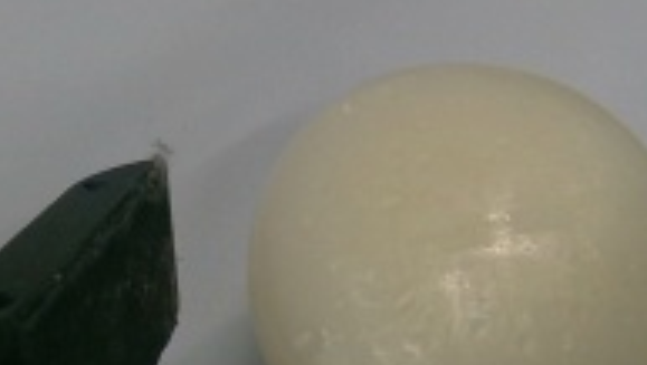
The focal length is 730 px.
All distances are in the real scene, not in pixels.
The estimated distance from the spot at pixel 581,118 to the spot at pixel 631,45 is 6 cm.
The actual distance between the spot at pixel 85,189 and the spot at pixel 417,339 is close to 5 cm.
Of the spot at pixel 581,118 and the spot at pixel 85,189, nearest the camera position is the spot at pixel 85,189.
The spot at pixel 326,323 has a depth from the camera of 10 cm.
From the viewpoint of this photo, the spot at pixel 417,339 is 9 cm away.
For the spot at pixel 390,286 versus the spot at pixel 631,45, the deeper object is the spot at pixel 631,45.
